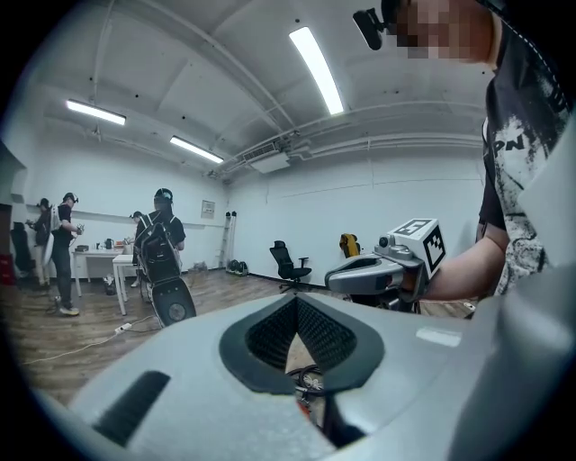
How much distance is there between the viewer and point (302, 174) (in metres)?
3.219

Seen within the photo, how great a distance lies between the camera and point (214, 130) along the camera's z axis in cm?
247.2

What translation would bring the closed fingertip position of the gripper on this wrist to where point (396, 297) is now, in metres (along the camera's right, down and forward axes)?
(0.147, 0.049, 0.047)

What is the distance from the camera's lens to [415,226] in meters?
0.183

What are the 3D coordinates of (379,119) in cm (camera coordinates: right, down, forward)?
(168.0, -207.6, 190.1)

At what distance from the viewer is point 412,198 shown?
2.020m

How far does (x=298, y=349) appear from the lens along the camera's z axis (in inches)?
42.59

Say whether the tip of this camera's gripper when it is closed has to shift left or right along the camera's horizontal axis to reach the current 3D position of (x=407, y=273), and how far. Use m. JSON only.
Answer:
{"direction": "right", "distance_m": 0.150}

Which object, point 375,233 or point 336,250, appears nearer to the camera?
point 375,233

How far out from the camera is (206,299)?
2048mm

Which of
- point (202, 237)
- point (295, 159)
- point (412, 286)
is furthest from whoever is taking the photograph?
point (202, 237)

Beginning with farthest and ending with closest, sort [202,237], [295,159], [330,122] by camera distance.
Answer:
[202,237] → [295,159] → [330,122]

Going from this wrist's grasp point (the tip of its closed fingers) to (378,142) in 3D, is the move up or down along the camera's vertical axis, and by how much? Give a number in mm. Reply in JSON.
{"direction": "up", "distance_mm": 1587}

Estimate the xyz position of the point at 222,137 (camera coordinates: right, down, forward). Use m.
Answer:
(-1.659, -2.198, 2.728)

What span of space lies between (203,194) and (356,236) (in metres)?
4.495

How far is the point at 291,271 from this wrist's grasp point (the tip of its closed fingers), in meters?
2.736

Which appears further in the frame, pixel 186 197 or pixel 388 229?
pixel 186 197

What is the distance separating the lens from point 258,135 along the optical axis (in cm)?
282.9

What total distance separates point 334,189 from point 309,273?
186.7 centimetres

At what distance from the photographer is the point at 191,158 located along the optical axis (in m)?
3.066

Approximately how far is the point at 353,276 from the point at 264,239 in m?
3.629

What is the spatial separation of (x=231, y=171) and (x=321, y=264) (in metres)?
3.591

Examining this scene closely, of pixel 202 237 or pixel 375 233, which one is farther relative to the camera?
pixel 202 237

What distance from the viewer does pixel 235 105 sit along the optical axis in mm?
1966

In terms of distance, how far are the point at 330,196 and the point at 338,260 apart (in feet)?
4.505

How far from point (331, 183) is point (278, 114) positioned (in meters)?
1.827

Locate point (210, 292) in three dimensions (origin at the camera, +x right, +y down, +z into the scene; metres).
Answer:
(-1.668, 1.327, 2.400)
